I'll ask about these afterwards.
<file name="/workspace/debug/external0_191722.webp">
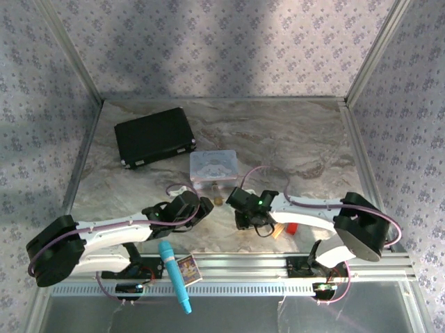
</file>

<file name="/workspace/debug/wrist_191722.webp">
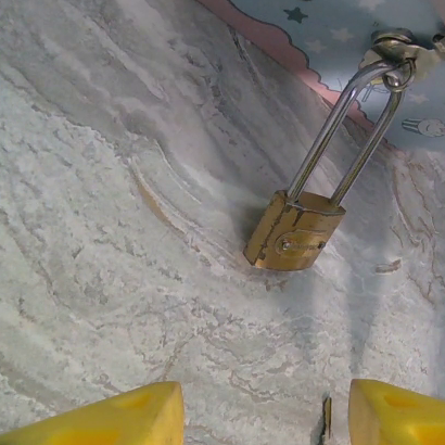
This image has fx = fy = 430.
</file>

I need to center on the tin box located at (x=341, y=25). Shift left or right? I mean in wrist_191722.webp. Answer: right
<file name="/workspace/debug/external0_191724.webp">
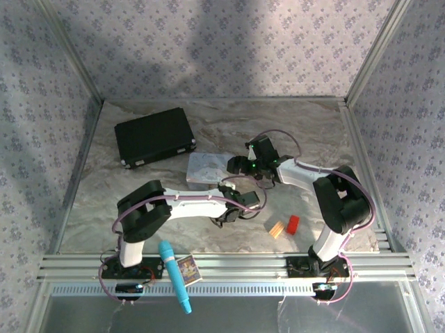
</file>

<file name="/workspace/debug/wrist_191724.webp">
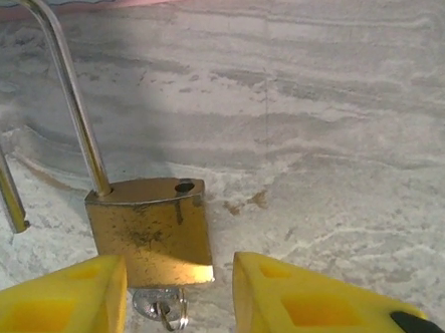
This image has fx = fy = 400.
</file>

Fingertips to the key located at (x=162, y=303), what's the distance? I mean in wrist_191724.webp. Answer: 2 cm
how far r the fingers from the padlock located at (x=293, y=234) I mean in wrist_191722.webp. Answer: 6 cm
